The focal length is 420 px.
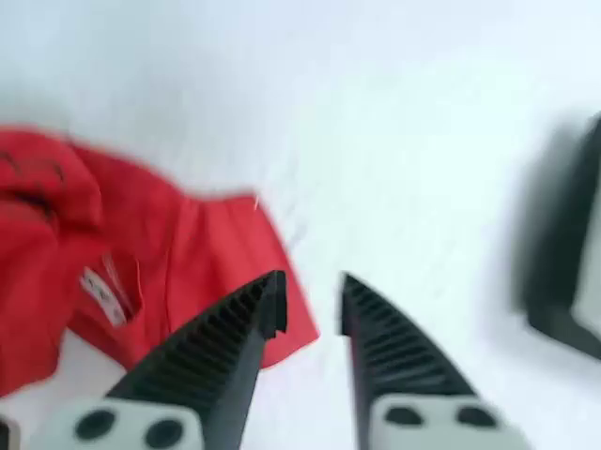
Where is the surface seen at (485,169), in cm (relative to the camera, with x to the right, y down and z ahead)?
(12.1, -3.9, 29.2)

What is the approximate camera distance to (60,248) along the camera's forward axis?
0.834 feet

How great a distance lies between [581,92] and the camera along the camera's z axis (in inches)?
12.05

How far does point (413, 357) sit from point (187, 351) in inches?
2.00

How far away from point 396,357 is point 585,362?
0.807 ft

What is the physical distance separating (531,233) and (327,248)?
137mm

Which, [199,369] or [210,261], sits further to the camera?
[210,261]

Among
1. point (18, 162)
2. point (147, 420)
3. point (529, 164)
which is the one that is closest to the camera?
point (147, 420)

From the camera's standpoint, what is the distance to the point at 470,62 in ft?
1.01

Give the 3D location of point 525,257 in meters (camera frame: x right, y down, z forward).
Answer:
(0.143, 0.021, 0.282)

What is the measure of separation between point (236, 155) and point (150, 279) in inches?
3.86

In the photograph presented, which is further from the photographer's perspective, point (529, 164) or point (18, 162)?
point (529, 164)

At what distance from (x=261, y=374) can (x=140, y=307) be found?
0.09m

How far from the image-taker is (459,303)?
0.28 m

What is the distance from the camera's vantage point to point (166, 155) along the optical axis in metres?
0.28

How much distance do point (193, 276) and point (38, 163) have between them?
11.0cm

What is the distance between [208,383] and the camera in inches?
3.42

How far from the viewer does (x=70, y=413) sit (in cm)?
7.3

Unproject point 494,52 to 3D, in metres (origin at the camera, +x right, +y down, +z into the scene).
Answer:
(0.135, -0.127, 0.310)

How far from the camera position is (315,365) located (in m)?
0.27

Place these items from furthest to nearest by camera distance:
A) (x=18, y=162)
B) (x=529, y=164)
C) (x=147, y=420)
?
(x=529, y=164), (x=18, y=162), (x=147, y=420)

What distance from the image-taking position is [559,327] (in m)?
0.25

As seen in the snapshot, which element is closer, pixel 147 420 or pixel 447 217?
pixel 147 420
